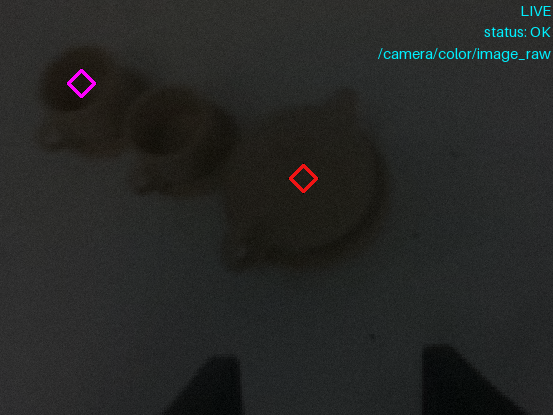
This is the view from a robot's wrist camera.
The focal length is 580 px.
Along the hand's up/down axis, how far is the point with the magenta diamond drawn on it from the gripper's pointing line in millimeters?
up 9
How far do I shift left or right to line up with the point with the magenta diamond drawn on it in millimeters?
left 150
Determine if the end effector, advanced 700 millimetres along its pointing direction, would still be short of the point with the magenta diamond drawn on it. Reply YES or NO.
NO
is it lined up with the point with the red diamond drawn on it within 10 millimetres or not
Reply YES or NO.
NO
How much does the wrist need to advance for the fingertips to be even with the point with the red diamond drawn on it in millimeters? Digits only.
207
